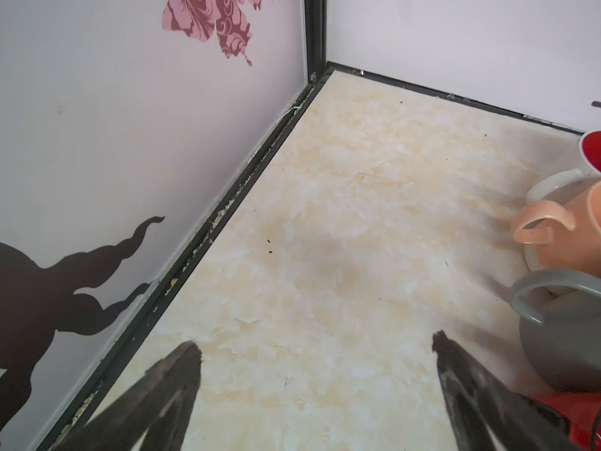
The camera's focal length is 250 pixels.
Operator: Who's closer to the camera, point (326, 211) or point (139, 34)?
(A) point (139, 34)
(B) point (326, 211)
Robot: (A)
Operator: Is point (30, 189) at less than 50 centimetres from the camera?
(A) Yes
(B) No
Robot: (A)
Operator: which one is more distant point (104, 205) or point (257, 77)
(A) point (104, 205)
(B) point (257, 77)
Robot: (B)
